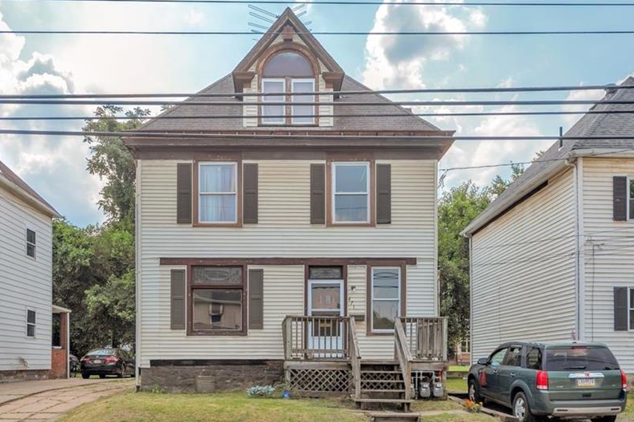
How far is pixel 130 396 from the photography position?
13575 mm

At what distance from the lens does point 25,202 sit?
73.1 feet

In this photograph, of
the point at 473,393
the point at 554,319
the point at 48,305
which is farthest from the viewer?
the point at 48,305

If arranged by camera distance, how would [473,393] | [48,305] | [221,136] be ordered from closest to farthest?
[221,136] → [473,393] → [48,305]

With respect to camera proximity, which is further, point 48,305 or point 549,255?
point 48,305

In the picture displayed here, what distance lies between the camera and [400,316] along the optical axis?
1665 centimetres

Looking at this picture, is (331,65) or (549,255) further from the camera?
(549,255)

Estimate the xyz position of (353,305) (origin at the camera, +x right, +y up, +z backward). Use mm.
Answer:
(854, -2243, -16650)

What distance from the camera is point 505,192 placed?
25619 mm

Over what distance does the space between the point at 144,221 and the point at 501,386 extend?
873 cm

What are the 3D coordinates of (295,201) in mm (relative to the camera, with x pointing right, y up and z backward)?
(-531, 232, -16866)

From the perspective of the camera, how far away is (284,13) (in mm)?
16859

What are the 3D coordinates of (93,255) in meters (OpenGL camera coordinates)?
(-11.81, -2.37, -36.70)

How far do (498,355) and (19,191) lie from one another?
14592 millimetres

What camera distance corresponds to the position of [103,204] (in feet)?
130

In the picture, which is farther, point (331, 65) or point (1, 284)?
point (1, 284)

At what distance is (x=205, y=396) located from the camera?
48.6 feet

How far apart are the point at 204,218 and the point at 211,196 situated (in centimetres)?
57

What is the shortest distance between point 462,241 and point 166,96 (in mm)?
29264

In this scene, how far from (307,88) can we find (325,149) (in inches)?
64.1

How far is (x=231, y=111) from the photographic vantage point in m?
17.6

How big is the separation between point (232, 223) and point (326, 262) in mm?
2426

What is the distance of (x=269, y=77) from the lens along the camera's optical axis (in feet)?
55.9
